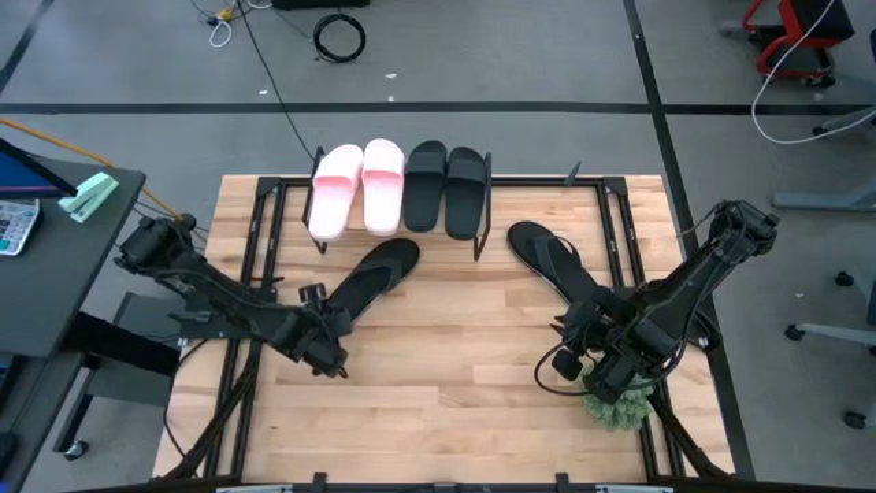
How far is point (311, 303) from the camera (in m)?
0.917
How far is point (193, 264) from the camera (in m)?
0.667
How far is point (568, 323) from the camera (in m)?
0.766
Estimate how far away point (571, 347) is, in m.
0.807
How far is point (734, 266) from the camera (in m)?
0.653
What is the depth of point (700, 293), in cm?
66.1
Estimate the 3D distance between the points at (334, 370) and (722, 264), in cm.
66.8
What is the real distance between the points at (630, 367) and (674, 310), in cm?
11.4
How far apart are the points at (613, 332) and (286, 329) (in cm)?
56.4
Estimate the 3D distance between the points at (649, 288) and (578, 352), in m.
0.225
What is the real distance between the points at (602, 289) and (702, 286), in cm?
19.3
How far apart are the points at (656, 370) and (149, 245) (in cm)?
81.1
